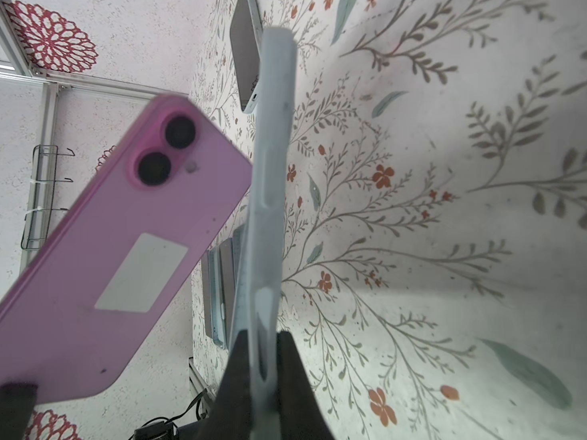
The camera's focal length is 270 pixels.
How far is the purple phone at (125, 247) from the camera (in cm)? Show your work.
Physical size ≈ 13.6 cm
Opposite edges: (27, 383), (214, 126)
Apparent size = √((214 - 27)² + (383 - 126)²) = 318 px
Depth = focal length · physical size / apparent size = 270 · 13.6 / 318 = 11.5 cm
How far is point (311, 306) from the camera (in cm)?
21.6
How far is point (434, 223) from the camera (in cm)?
12.8
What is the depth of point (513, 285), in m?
0.10
